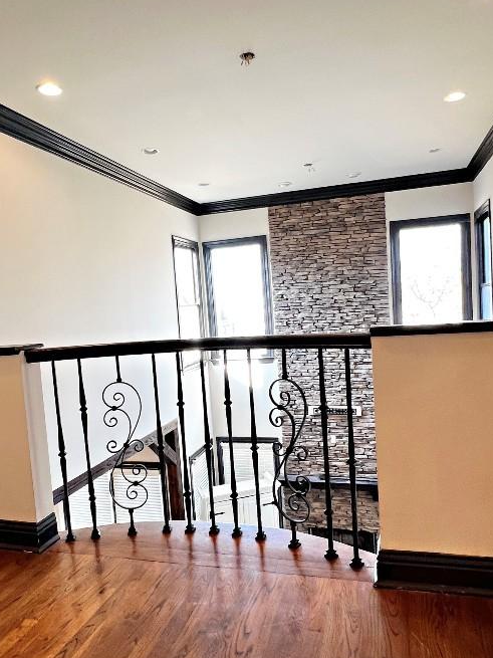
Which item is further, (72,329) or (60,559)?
(72,329)

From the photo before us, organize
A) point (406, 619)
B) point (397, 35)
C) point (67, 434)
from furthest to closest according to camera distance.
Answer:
point (67, 434)
point (397, 35)
point (406, 619)

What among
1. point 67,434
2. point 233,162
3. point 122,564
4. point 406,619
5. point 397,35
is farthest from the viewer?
point 233,162

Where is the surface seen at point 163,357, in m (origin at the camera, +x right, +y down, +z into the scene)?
(-1.00, 0.34, 5.72)

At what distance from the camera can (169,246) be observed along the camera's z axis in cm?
597

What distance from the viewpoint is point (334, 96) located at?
3513 millimetres

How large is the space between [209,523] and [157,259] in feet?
12.9

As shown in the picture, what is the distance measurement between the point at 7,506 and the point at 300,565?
4.38 feet

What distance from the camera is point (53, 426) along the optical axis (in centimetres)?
371

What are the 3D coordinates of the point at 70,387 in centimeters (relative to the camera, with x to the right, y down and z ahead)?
(-145, 48, 393)

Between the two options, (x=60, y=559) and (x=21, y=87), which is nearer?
(x=60, y=559)

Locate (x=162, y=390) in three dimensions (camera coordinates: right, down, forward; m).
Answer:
(-1.01, 0.73, 5.68)

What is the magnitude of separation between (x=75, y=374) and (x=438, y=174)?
189 inches

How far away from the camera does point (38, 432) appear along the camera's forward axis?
214cm

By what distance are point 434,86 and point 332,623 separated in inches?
137

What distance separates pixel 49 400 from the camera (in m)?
3.65

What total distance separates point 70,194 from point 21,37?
164 centimetres

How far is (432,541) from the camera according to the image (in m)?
1.62

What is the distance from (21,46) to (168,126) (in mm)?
1354

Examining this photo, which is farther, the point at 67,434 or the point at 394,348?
the point at 67,434

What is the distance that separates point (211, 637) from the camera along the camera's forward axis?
1.44m

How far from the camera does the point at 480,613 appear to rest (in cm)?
147

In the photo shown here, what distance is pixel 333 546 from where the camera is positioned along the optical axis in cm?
189
